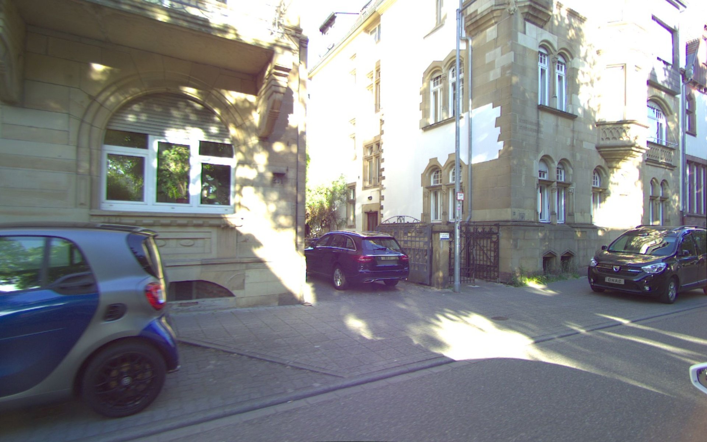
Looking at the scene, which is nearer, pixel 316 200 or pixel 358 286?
pixel 358 286

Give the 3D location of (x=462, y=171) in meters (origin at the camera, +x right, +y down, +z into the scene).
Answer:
(3.64, -1.71, 12.40)

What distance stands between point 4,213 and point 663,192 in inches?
895

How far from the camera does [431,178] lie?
14283 mm

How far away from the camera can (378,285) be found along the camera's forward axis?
9.69 m

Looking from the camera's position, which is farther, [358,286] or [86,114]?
[358,286]

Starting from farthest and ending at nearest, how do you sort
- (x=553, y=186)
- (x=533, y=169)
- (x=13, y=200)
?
(x=553, y=186), (x=533, y=169), (x=13, y=200)

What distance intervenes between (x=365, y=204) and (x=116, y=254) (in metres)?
16.0

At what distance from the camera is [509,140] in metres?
10.9

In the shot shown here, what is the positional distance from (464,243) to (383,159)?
20.1 ft

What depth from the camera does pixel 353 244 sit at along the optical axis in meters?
8.95

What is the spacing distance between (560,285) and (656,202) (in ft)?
36.9

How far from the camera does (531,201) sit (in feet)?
37.4

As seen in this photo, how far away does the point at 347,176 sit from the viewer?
2045 centimetres

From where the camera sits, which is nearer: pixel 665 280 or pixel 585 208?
pixel 665 280

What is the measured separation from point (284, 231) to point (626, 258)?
8128mm

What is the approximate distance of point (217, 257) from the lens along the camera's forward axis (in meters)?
6.48

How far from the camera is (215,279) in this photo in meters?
6.46

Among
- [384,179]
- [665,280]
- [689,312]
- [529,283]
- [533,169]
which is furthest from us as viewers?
[384,179]

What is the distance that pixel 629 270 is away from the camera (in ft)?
28.4

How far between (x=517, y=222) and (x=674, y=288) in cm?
457

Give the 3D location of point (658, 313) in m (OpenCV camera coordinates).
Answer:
(6.03, 1.72, 7.23)

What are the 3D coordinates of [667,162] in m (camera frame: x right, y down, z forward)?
(14.74, -2.79, 17.15)
